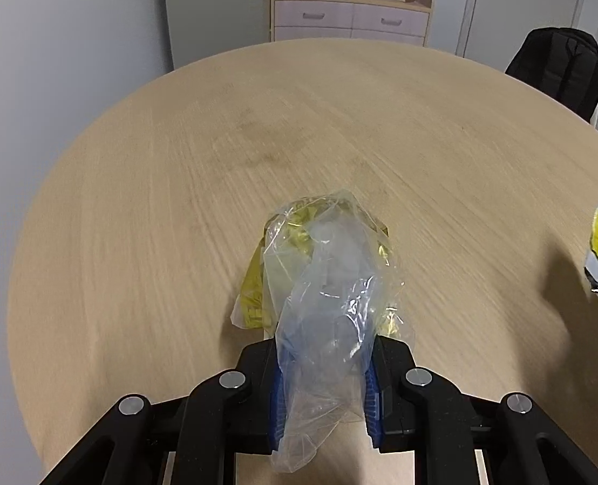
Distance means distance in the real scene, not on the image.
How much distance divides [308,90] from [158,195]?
0.786 ft

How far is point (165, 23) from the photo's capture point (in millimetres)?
1111

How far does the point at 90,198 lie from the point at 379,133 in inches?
11.40

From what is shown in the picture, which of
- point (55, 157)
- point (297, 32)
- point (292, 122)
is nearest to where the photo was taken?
point (292, 122)

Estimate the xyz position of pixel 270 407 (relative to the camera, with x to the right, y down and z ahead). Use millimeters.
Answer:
(-7, 40, 73)

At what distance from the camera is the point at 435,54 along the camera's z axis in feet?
1.795

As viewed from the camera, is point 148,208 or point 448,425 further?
point 148,208

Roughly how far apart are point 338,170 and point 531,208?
18.4 centimetres

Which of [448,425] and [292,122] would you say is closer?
[448,425]

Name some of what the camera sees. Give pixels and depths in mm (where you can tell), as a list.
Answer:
- crumpled clear plastic bag (326, 273)
- round wooden table (217, 143): 308 mm

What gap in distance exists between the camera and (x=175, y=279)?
0.669 ft

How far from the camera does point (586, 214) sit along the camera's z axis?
0.243 meters

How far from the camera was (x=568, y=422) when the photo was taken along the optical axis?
126 mm

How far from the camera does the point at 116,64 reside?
82.9 centimetres

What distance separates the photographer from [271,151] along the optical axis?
0.973 feet

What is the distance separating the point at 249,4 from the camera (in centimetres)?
96.9

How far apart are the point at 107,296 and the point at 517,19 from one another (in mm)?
2622

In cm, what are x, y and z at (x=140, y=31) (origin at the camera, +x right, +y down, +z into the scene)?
(-59.4, -75.7, 92.1)
